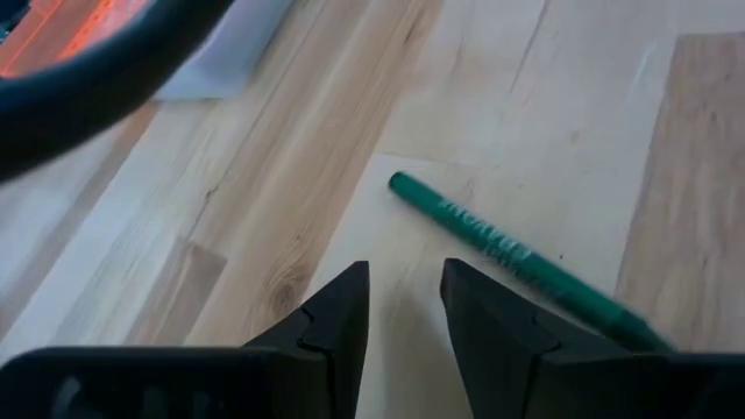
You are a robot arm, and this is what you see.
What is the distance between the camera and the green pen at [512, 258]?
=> around 3.9 in
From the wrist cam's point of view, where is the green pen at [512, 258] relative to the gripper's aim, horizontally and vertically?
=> 1.0 in to the right and 0.4 in up
